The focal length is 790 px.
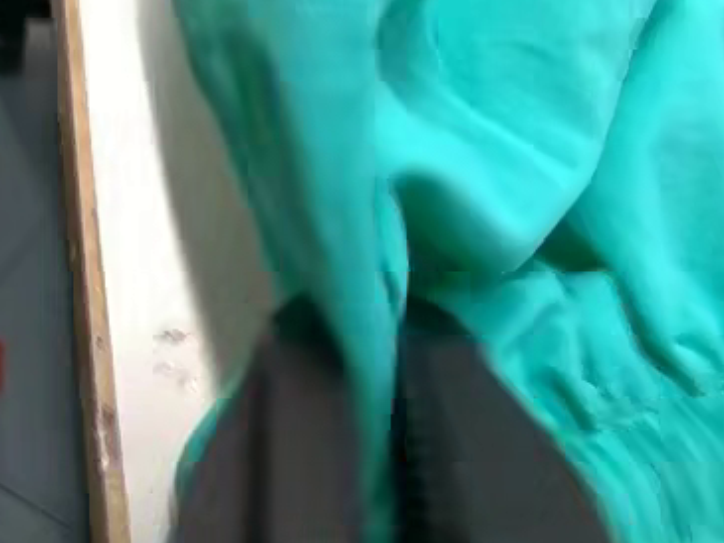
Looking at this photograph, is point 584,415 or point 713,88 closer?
point 584,415

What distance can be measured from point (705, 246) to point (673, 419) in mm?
31

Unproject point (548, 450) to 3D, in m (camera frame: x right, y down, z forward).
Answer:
(0.016, 0.016, 0.071)

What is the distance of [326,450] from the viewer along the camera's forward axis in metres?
0.067

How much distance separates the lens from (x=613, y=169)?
0.125 m

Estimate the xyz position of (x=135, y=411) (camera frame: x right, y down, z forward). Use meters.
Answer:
(-0.033, 0.020, 0.110)

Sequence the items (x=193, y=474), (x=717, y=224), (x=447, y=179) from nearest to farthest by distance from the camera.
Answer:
(x=193, y=474), (x=447, y=179), (x=717, y=224)

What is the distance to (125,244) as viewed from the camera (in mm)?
120

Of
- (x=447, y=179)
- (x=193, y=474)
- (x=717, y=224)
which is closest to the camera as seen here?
(x=193, y=474)

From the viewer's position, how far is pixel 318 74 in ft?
0.253

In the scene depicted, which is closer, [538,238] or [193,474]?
[193,474]

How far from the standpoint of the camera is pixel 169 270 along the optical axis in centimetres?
12.1

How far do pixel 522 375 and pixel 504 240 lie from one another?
0.019m

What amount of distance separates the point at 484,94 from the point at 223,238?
0.047 m

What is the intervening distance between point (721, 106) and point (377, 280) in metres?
0.094

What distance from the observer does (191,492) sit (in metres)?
0.065

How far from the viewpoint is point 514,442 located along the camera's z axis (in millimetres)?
71

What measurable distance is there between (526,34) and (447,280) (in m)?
0.039

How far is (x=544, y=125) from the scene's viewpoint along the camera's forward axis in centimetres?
11.1

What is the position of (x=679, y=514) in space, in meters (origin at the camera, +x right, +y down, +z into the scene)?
(0.040, 0.031, 0.105)

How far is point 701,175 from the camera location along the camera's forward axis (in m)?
0.132
